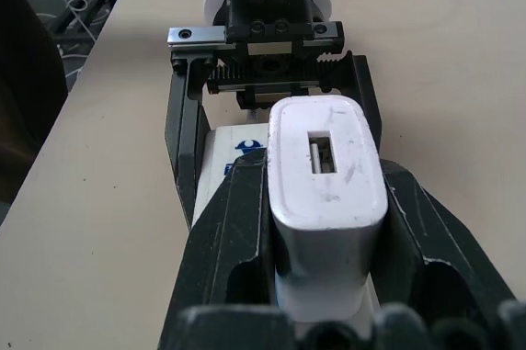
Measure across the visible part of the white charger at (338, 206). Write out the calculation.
True size ≈ 2.2 cm
Opposite edges: (272, 211), (387, 203)
Apparent size = √((387 - 272)² + (211 - 203)²) = 115 px
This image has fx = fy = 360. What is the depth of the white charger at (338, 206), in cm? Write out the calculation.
Distance = focal length × true size / apparent size = 360 × 2.2 / 115 = 6.9 cm
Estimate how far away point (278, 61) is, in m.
0.176
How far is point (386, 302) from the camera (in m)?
0.069
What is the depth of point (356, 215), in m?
0.067
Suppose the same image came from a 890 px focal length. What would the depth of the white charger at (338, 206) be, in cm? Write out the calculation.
Distance = focal length × true size / apparent size = 890 × 2.2 / 115 = 17.0 cm
